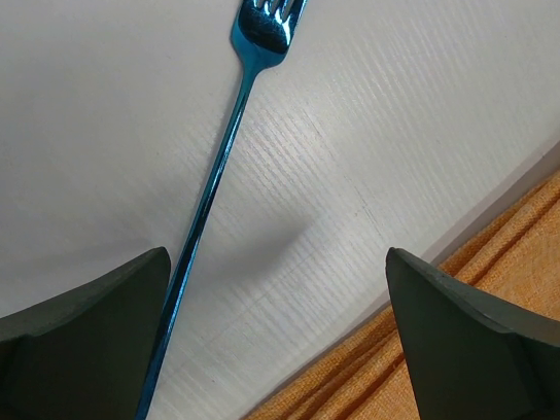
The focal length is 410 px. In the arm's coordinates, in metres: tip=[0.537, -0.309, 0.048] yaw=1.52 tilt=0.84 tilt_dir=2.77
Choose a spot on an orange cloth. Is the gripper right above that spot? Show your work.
Orange cloth: at (539, 256)
Where the gripper would land: (256, 245)
Gap right in the picture ≈ 0.147 m
Gap up in the picture ≈ -0.012 m
Picture right, in the arm's axes = (cos(yaw), sin(yaw)) = (cos(1.52), sin(1.52)) = (0.051, 0.999)
Picture up, in the arm's axes = (-sin(yaw), cos(yaw)) = (-0.999, 0.051)
Move = gap right * picture right + gap up * picture up = 0.147 * (0.051, 0.999) + (-0.012) * (-0.999, 0.051) = (0.019, 0.146) m
Goal = tip + move = (0.537, -0.309) + (0.019, 0.146) = (0.556, -0.163) m
Length of the move = sqrt(0.019^2 + 0.146^2) = 0.147 m
Lined up (within 0.02 m)? 0.147 >= 0.02, so no
